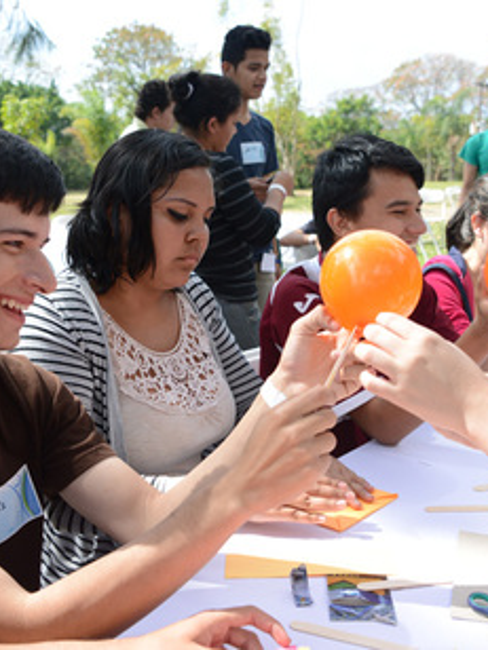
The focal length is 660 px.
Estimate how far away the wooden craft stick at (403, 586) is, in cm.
137.3
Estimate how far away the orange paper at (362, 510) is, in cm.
168.8
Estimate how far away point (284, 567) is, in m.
1.460
